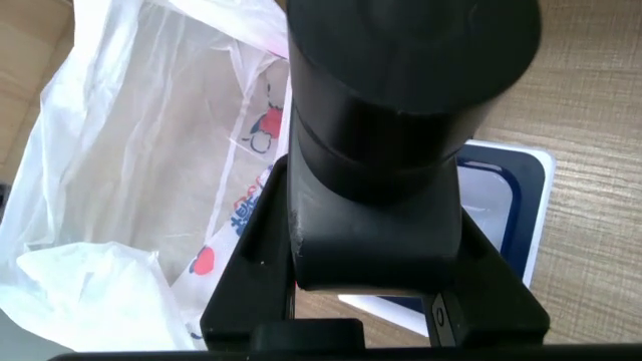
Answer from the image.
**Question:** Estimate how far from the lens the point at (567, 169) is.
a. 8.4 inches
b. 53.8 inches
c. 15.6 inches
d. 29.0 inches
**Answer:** a

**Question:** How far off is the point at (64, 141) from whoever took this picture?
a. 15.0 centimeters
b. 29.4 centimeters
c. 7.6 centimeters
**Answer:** b

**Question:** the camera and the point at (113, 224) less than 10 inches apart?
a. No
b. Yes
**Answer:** a

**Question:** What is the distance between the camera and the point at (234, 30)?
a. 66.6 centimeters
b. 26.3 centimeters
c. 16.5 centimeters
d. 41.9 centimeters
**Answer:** b

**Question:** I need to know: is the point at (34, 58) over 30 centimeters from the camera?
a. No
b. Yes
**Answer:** b

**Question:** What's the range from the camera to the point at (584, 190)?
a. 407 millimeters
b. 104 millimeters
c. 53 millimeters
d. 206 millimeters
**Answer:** d

